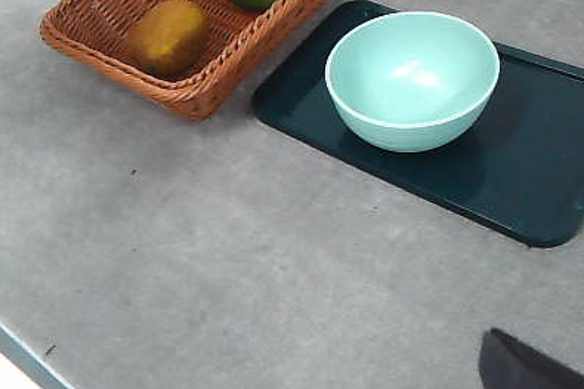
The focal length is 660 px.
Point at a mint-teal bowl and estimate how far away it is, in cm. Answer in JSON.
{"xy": [411, 80], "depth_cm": 53.2}
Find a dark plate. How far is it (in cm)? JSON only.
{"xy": [564, 156], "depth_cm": 47.2}
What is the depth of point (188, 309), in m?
0.455
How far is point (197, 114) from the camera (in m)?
0.554
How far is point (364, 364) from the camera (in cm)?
41.0
